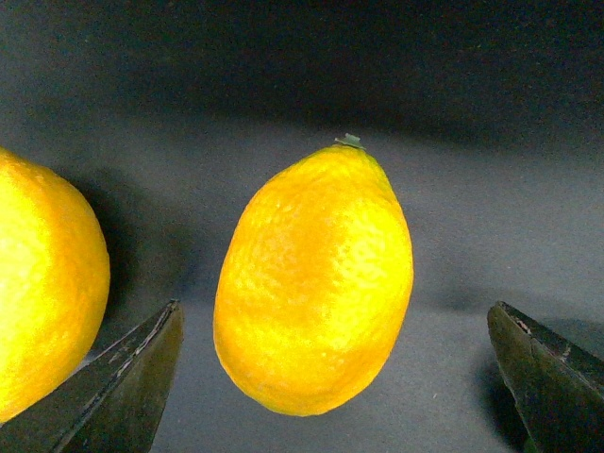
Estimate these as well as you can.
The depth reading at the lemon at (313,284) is 0.093 m.
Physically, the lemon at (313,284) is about 0.082 m in length.
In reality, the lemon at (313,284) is 0.054 m wide.
